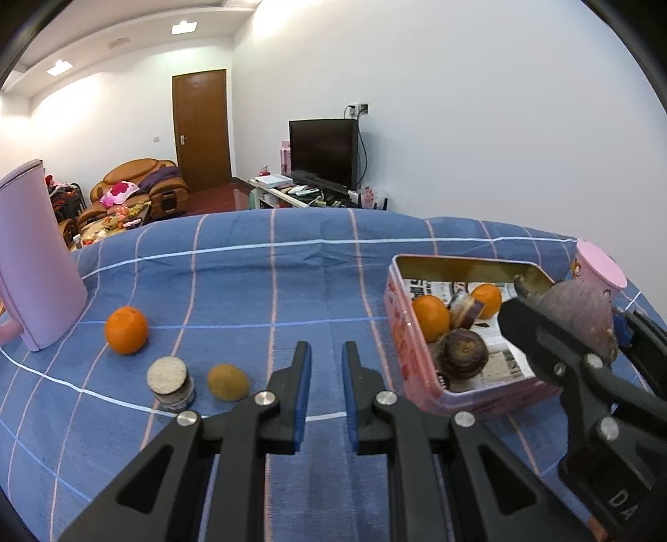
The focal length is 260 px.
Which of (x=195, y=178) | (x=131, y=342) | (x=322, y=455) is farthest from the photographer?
(x=195, y=178)

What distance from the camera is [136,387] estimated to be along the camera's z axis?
0.506 feet

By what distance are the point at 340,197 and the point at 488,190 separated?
852mm

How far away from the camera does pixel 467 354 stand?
0.535 feet

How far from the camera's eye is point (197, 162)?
3.33 meters

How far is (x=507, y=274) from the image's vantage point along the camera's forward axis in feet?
0.81

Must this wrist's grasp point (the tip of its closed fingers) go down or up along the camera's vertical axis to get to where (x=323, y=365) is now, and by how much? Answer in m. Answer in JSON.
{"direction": "down", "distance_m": 0.026}

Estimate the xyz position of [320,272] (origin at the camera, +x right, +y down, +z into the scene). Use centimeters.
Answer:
(-0.5, -1.3, 25.6)

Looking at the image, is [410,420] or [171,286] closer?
[410,420]

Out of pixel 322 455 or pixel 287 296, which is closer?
pixel 322 455

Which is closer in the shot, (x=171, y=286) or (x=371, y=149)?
(x=171, y=286)

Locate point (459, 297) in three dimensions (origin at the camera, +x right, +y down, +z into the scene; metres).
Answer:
(0.117, 0.010, 0.203)

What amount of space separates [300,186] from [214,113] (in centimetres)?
282.6

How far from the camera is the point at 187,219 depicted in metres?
0.28

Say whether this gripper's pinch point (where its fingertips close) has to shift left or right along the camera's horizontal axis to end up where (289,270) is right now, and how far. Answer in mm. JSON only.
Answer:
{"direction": "left", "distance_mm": 36}

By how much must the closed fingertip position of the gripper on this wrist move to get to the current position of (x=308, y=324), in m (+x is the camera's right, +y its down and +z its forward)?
(-0.015, 0.000, 0.094)

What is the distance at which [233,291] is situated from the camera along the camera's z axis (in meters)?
0.25

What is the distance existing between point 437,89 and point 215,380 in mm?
1380

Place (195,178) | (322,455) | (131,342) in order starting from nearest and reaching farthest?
(322,455) < (131,342) < (195,178)

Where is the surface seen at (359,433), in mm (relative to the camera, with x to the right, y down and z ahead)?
(10, 45, 68)

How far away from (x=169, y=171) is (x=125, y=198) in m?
0.69

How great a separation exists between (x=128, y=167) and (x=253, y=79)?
203.9cm

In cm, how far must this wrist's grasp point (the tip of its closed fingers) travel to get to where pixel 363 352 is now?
7.7

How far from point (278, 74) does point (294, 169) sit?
1208 mm

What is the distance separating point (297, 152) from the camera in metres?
1.76

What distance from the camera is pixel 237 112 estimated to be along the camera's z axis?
2.99 meters

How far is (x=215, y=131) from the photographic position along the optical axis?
3256 mm
